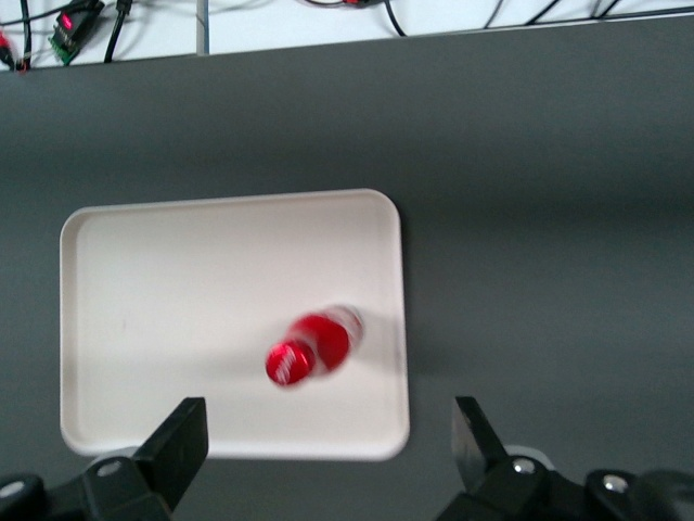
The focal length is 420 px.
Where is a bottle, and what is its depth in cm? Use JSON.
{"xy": [309, 347], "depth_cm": 27.0}
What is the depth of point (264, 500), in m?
0.426
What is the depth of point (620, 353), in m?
0.395
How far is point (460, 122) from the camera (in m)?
0.425
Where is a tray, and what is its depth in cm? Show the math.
Location: (131, 305)
Endpoints: (60, 325), (405, 325)
Size in pixels = 405 - 60 = 345 px
Actual size: about 38.0 cm
Distance from the camera = focal length * actual size / size in pixels = 420 * 38.0 / 345 = 46.3 cm
